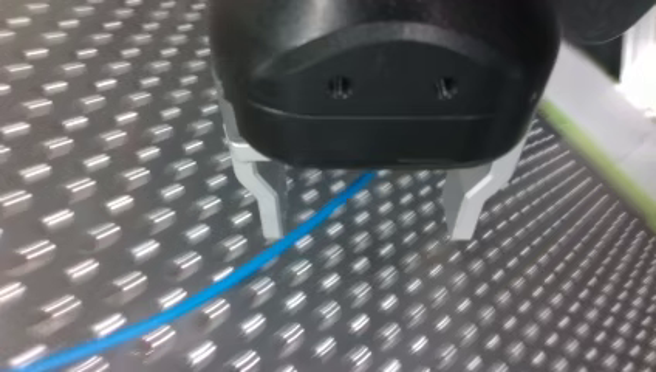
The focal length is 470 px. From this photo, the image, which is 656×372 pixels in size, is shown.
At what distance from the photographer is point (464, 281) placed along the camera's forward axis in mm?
268

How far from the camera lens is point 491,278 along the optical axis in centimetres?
28.2
